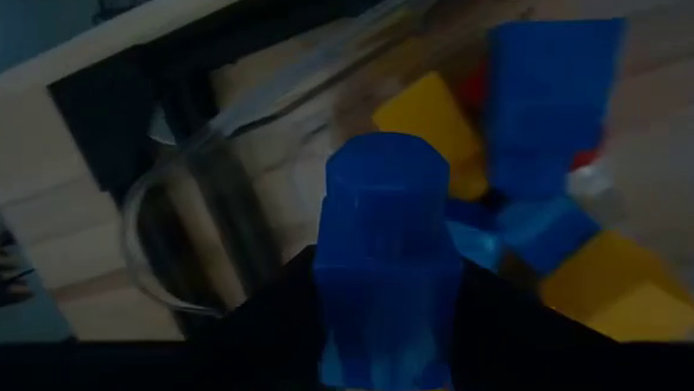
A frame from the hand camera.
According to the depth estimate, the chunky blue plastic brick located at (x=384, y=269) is 7.7 cm from the camera.
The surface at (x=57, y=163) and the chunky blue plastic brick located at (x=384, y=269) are 24.9 cm apart.
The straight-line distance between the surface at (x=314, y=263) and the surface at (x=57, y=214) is 25.0 cm.
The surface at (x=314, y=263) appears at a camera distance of 7.9 cm.
